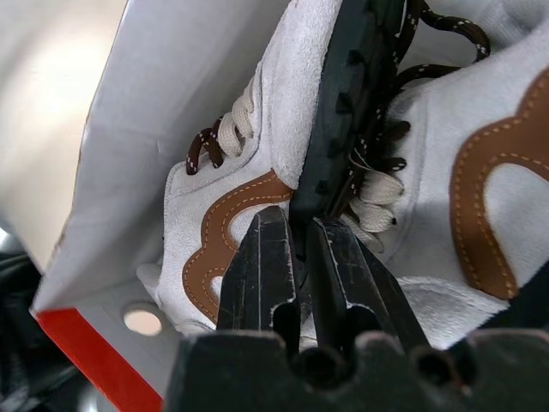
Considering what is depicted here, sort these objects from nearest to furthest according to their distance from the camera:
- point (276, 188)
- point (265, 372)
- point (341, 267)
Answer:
point (265, 372)
point (341, 267)
point (276, 188)

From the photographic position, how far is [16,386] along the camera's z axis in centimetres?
25.3

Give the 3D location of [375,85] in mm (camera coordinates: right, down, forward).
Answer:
(29, -33, 95)

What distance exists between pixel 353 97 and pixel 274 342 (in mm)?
64

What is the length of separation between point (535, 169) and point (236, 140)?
85mm

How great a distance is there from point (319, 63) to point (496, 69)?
0.144ft

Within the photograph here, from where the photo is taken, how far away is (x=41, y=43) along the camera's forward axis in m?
0.228

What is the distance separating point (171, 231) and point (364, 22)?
0.307 feet

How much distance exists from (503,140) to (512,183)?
1.1 cm

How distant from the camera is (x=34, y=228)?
0.814ft

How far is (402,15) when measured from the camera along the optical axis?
0.093 metres

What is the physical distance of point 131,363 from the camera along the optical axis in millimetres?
141

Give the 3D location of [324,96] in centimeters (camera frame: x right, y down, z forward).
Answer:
(1.4, -2.8, 8.9)

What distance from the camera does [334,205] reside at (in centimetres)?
10.4

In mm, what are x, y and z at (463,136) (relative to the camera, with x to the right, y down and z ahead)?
(51, -17, 89)

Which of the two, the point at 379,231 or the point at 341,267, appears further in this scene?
the point at 379,231

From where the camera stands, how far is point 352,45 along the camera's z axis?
0.277 ft

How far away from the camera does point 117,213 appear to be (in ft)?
0.462

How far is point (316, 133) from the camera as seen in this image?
0.092 metres

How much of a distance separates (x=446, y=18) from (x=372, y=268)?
0.270 ft

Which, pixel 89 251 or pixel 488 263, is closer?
pixel 488 263

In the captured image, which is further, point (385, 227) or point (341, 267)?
point (385, 227)

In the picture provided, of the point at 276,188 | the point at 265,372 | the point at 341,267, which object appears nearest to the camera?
the point at 265,372
